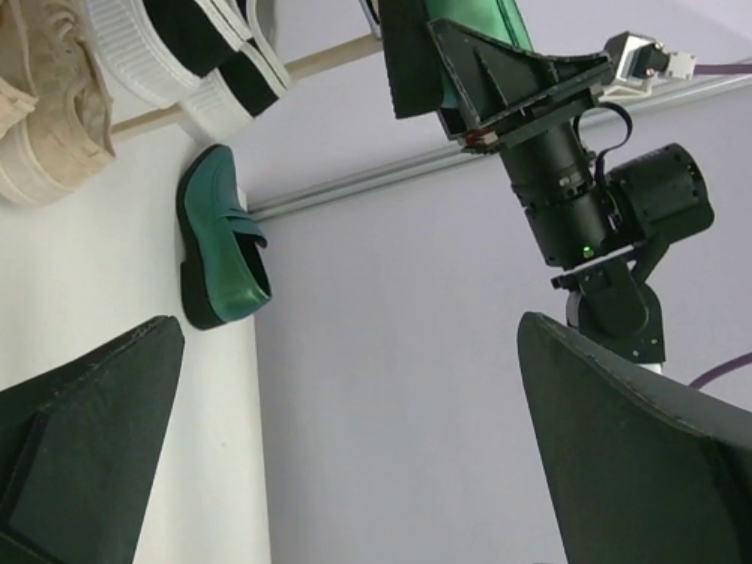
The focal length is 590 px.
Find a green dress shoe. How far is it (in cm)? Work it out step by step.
Pixel: (224, 279)
Edges: (183, 240), (262, 232)
Apparent size = sqrt((262 - 183)**2 + (240 - 232)**2) = 79 px
Physical size ~ 10.9 cm
Depth = focal length * physical size / apparent size = 590 * 10.9 / 79 = 81.4 cm
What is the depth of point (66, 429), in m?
0.091
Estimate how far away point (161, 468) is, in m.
0.625
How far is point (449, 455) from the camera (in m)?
0.858
